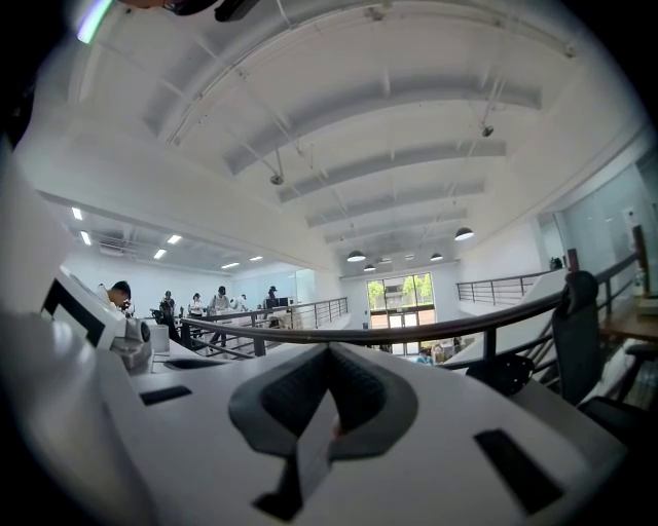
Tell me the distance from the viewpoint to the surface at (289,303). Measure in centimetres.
It's about 464.8 centimetres away.
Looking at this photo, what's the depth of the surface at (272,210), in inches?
The surface at (272,210) sits about 143.9 inches away.
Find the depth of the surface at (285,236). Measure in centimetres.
Somewhere near 402.6 centimetres.
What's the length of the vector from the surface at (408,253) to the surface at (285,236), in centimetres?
Approximately 508.2 centimetres.
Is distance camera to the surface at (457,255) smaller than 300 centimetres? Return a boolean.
False
